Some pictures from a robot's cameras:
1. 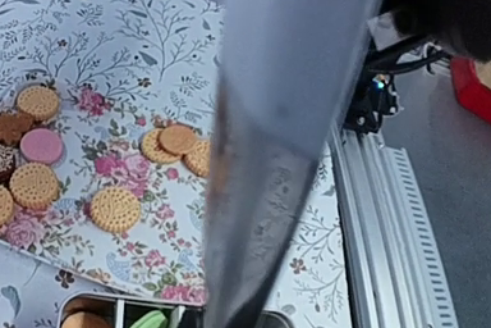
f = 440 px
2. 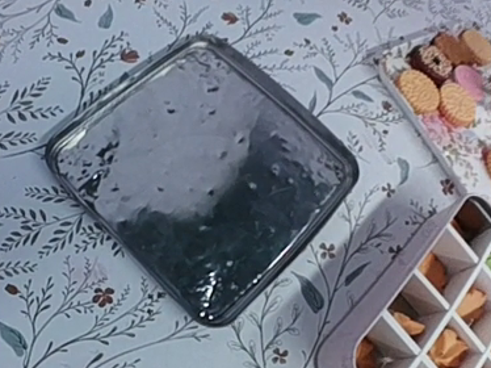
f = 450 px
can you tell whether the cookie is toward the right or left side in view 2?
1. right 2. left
1

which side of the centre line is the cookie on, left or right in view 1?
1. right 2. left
2

